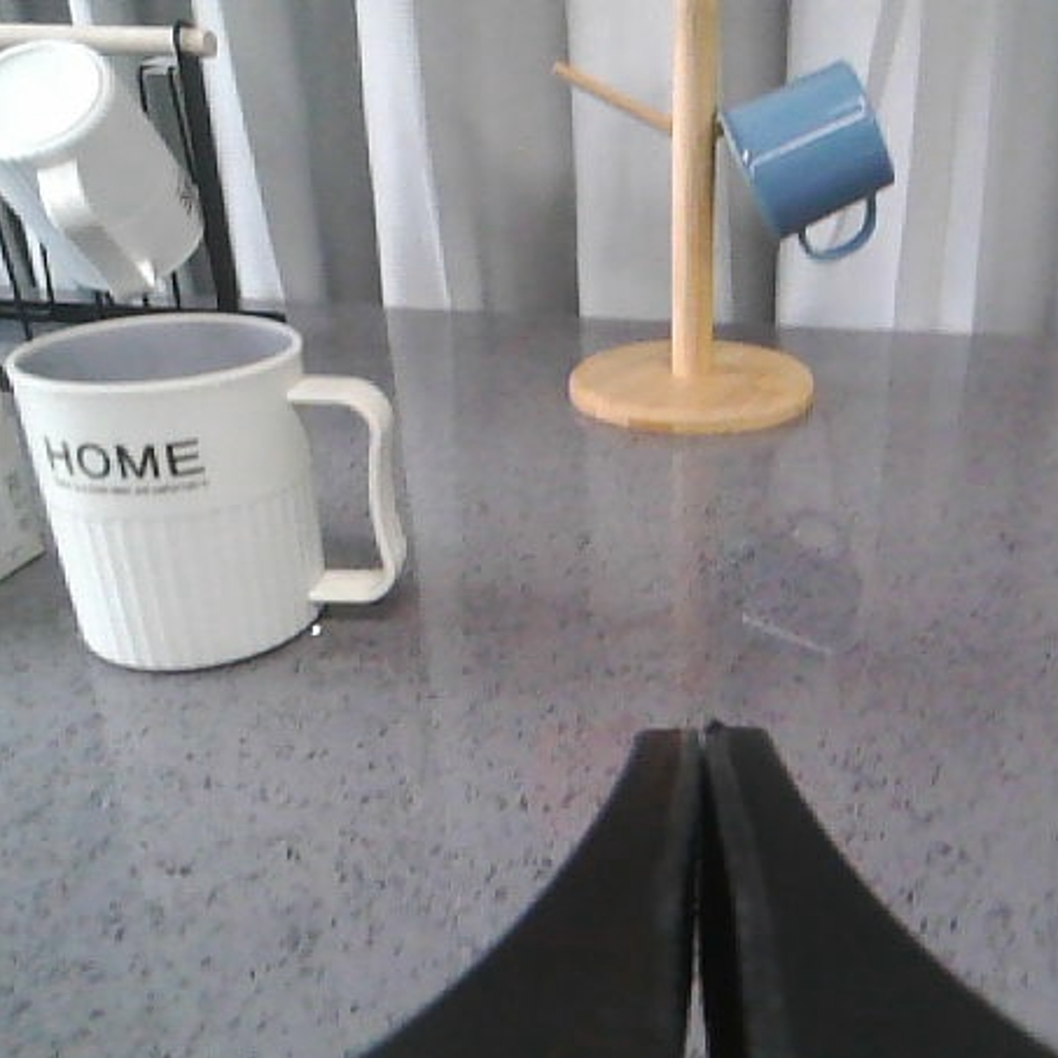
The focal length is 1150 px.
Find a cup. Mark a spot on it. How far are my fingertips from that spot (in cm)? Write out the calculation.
Where the fingertips would meet: pixel (726, 848), depth ≈ 11.7 cm
Cup: pixel (169, 444), depth ≈ 33.1 cm
Forward = object depth − fingertip depth = 33.1 − 11.7 = 21.4 cm
Right of the fingertips ≈ -15.4 cm
Down from the fingertips ≈ -5.7 cm
Straight-line distance = √(forward² + right² + down²) = √(21.4² + (-15.4)² + (-5.7)²) = 27.0 cm
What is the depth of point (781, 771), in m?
0.099
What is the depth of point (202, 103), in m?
0.606
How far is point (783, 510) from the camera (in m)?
0.486
